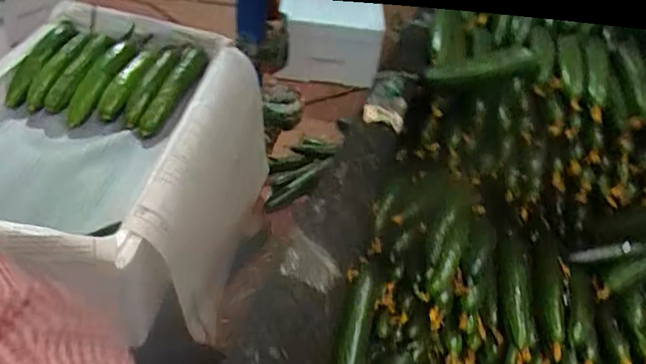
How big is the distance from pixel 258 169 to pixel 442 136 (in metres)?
0.424

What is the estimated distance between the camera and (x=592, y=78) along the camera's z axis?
65.0 centimetres

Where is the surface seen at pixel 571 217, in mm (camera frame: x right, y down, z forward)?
(319, 46, 699)

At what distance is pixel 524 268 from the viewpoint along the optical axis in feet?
2.200

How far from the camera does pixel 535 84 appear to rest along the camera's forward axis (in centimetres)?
64.6

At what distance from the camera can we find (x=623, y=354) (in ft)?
2.006

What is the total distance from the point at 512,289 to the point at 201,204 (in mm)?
640

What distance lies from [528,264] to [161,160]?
0.454 metres

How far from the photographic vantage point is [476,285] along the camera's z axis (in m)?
0.624

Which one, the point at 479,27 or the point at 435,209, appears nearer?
the point at 435,209

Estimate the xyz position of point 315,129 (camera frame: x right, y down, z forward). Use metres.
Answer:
(-0.017, -0.117, 1.205)

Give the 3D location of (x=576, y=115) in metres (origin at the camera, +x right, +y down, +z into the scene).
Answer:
(0.294, -0.077, 0.634)

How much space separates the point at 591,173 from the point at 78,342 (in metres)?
0.611

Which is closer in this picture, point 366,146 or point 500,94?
point 366,146

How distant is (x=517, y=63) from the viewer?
2.120 feet

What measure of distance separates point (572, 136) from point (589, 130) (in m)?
0.020

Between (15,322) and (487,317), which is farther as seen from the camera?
(487,317)

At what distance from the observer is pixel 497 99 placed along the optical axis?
26.49 inches

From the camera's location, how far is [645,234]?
665 mm

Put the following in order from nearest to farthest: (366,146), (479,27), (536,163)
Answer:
(366,146), (536,163), (479,27)

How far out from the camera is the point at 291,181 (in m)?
1.076

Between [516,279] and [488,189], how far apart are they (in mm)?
124

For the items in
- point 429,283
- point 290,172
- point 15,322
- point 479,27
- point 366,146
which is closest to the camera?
point 15,322
